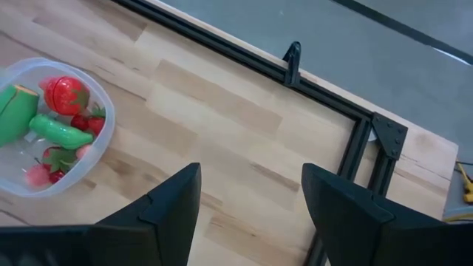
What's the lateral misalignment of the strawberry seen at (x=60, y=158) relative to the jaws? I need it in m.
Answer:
Left: 0.252 meters.
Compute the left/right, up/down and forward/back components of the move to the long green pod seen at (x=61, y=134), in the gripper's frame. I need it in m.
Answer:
Left: 0.242 meters, down: 0.056 meters and forward: 0.199 meters.
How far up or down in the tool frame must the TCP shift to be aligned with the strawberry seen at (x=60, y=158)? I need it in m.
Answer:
Down: 0.092 meters.
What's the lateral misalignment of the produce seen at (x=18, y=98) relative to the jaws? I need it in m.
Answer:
Left: 0.298 meters.
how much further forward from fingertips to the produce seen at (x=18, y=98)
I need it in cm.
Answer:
About 21.4 centimeters.
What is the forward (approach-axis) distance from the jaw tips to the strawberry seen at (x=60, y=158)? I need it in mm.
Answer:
About 197 millimeters.
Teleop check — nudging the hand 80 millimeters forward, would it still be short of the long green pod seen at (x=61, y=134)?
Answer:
Yep.
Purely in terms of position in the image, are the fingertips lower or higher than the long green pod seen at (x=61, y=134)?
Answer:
Lower.
